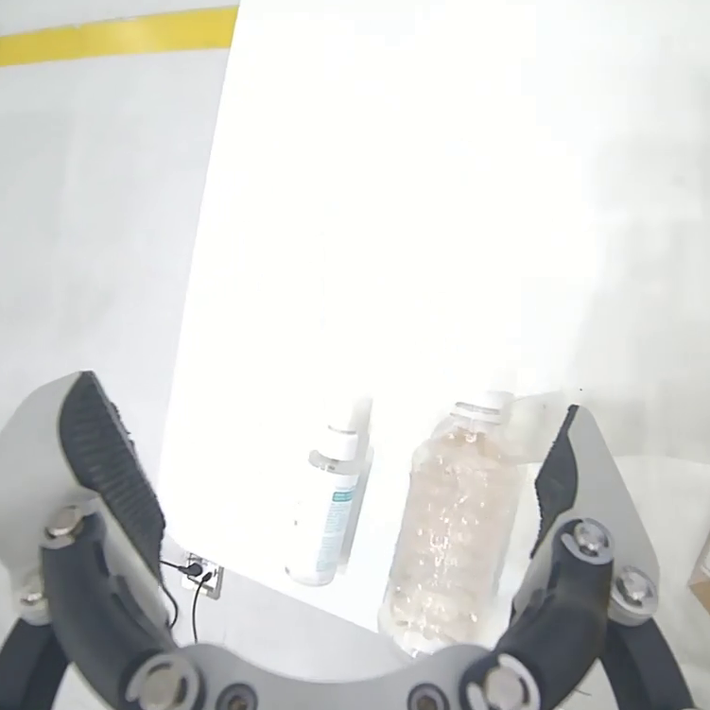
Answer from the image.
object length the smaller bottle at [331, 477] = 116 mm
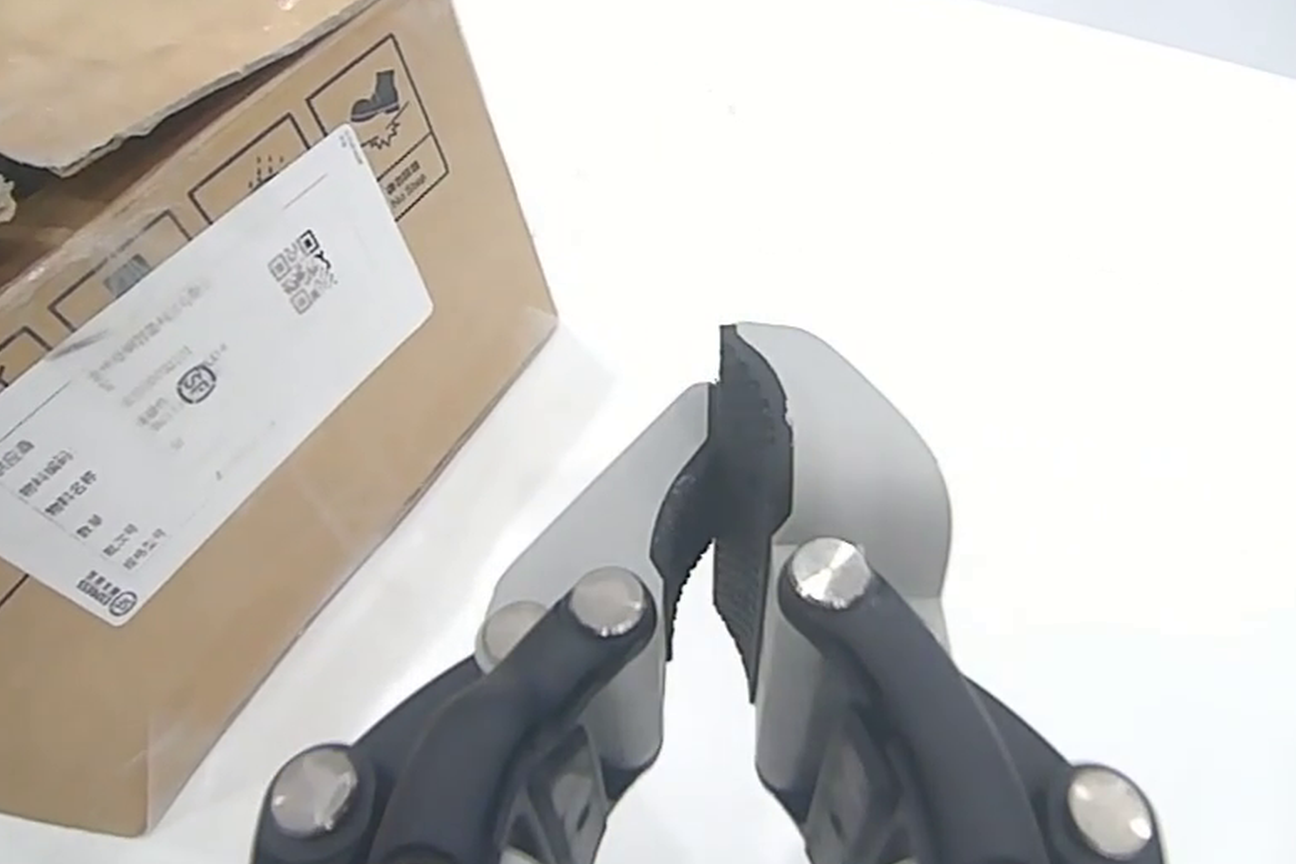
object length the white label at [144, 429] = 128 mm
